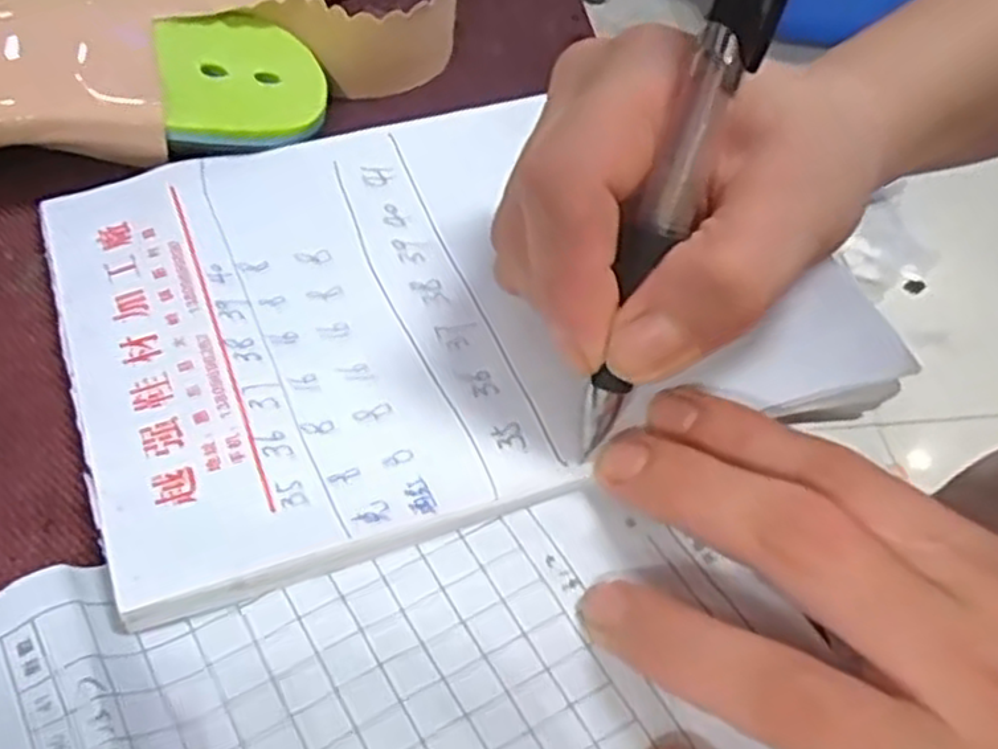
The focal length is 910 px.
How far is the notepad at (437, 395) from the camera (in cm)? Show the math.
Endpoints: (88, 495), (846, 268)
Actual size ≈ 21.1 cm
Size in the image = √((846 − 88)² + (495 − 268)²) = 791 px
Depth = focal length × actual size / size in the image = 910 × 21.1 / 791 = 24.3 cm
